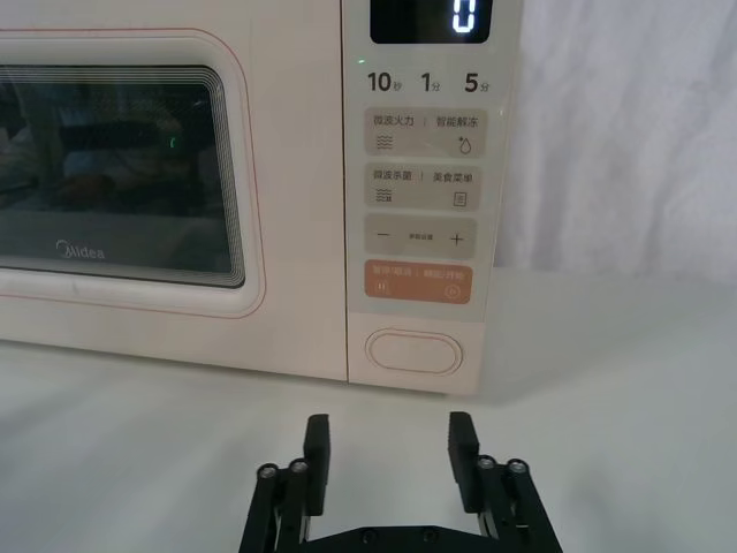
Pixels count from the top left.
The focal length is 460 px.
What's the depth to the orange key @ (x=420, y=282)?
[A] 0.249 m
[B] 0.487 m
A
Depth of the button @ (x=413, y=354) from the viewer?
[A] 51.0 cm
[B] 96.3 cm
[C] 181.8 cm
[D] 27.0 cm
D
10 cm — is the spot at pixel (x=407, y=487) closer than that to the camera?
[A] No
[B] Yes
A
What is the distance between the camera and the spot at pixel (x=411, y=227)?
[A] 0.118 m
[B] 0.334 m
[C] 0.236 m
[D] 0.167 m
C
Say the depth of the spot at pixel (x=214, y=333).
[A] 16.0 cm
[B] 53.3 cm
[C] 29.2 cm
C
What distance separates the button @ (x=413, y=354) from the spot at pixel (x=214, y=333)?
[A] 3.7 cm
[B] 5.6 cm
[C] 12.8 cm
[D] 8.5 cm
C
